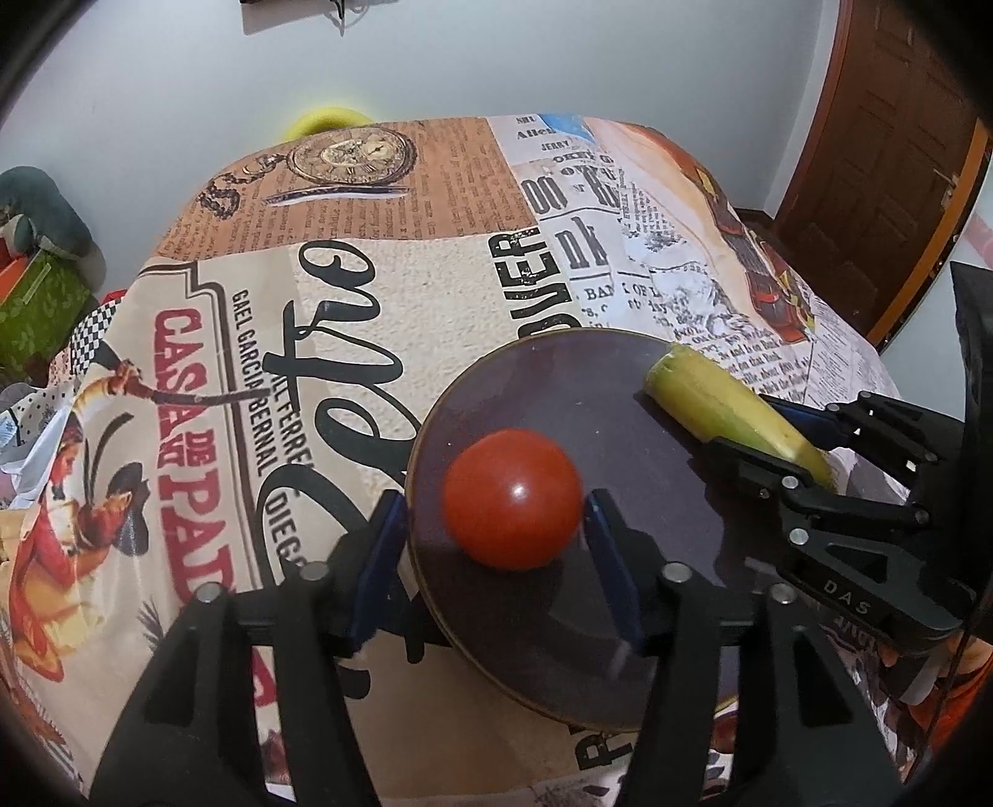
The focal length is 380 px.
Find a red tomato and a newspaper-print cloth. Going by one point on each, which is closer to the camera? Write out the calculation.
Red tomato: at (512, 491), depth ≈ 10.4 cm
Newspaper-print cloth: at (267, 374), depth ≈ 19.6 cm
Depths: 10.4 < 19.6
Closer: red tomato
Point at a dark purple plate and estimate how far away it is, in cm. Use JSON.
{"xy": [539, 631], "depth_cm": 11.6}
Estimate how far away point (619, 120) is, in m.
1.033
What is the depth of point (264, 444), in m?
0.169
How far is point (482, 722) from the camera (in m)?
0.105
